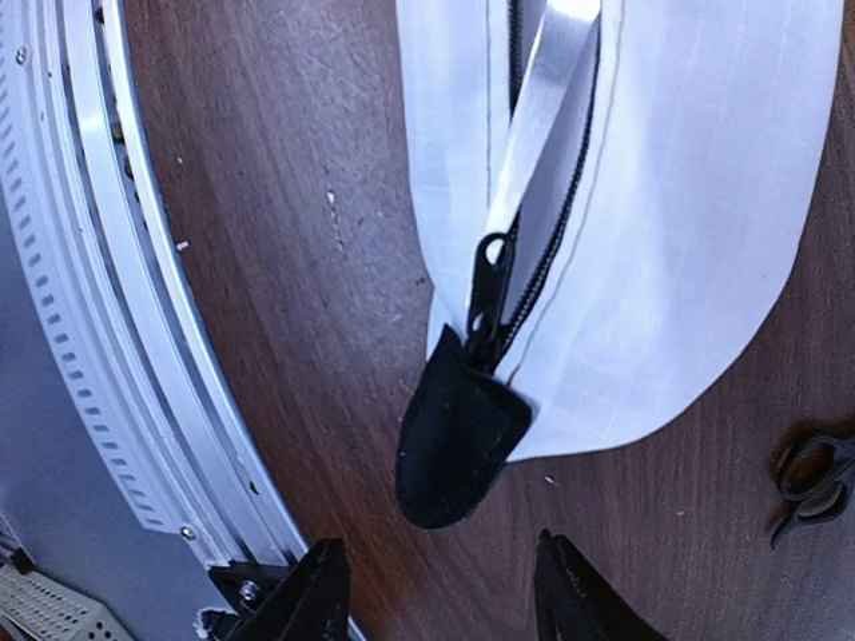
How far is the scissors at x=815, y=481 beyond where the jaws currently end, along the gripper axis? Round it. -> About 3 centimeters.
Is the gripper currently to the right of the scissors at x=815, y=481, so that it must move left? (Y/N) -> N.
